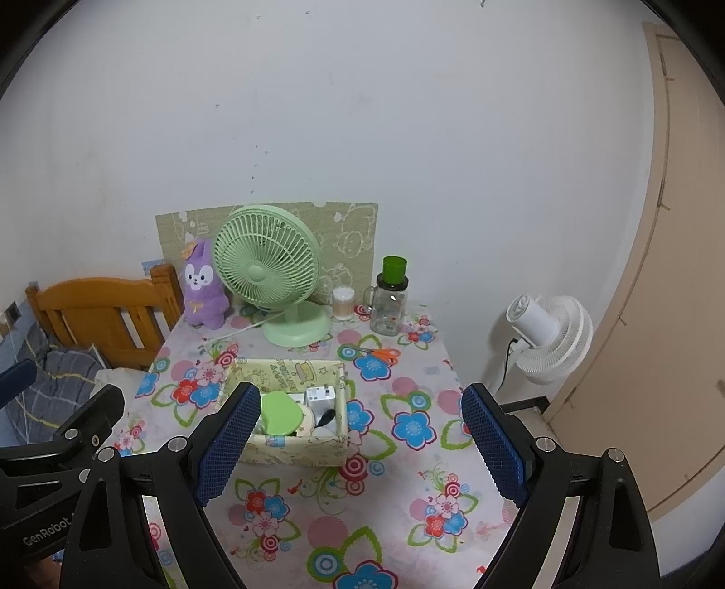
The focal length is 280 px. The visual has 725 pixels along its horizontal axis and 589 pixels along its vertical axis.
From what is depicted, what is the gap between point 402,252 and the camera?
0.72m

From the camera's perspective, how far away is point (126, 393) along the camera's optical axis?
1.629 feet

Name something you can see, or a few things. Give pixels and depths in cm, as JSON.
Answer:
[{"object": "pale yellow patterned box", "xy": [294, 448], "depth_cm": 34.6}, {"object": "green round lid", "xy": [282, 412], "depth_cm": 42.3}, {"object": "white charger plug", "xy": [321, 398], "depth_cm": 44.0}, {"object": "green desk fan", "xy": [267, 271], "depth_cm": 46.8}]

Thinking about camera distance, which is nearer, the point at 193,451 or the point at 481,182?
the point at 193,451

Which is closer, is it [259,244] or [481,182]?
[259,244]

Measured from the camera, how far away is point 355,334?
68.0cm

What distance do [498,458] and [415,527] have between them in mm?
359

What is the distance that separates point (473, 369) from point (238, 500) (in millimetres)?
940

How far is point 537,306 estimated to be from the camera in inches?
26.47

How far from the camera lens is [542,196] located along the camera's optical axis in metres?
0.64

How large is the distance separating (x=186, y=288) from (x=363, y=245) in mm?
475

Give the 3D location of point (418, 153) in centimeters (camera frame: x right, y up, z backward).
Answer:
(13.6, 36.8, -57.3)

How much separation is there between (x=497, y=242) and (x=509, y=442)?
774 millimetres

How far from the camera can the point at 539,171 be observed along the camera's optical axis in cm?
59.8

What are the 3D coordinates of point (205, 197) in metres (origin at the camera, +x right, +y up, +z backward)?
(-0.384, 0.279, -0.574)

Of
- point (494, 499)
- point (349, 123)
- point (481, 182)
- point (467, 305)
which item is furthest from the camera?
point (467, 305)

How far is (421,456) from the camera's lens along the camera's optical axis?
1.368 feet

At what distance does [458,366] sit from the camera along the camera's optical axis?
1.00 metres
